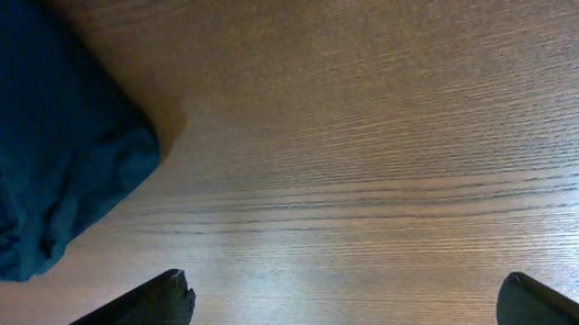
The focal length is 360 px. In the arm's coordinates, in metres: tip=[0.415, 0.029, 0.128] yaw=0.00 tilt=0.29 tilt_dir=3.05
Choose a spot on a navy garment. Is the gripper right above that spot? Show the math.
Navy garment: at (77, 144)
Spot straight below the gripper: (409, 132)
Offset right in the picture ≈ -0.234 m
Offset up in the picture ≈ -0.022 m
Picture right, in the arm's axes = (cos(yaw), sin(yaw)) = (cos(0.00), sin(0.00)) = (1.000, 0.000)
Picture up, in the arm's axes = (-sin(yaw), cos(yaw)) = (0.000, 1.000)
Move = offset right × picture right + offset up × picture up = -0.234 × (1.000, 0.000) + (-0.022) × (0.000, 1.000) = (-0.234, -0.022) m
Goal = tip + move = (0.415, 0.029) + (-0.234, -0.022) = (0.181, 0.007) m
Length of the move = √((-0.234)² + (-0.022)²) = 0.235 m
Lined up (within 0.02 m)? 0.235 ≥ 0.02, so no
